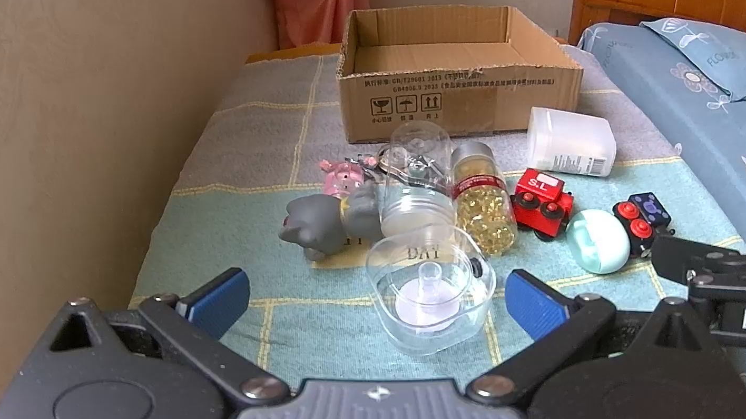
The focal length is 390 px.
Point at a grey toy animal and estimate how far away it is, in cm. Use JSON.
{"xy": [319, 223], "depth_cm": 27.7}
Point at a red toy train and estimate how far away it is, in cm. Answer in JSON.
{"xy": [541, 204], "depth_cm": 28.8}
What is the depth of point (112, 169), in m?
0.360
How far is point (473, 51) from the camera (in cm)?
55.1
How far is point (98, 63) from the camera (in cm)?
32.8
